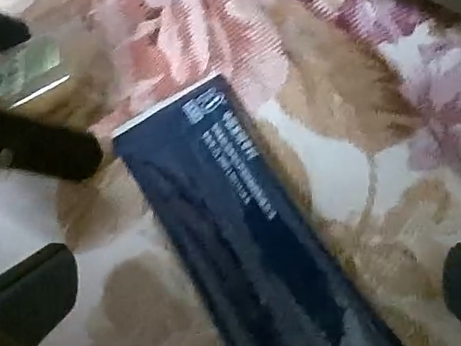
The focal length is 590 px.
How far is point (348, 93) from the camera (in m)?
0.175
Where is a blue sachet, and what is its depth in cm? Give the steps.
Pixel: (253, 241)
Opposite edges: (203, 304), (313, 229)
Apparent size = sqrt((313 - 203)^2 + (304 - 229)^2) = 133 px
Physical size ≈ 3.7 cm
Distance = focal length * physical size / apparent size = 590 * 3.7 / 133 = 16.4 cm
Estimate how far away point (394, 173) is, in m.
0.168
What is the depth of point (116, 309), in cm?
16.3
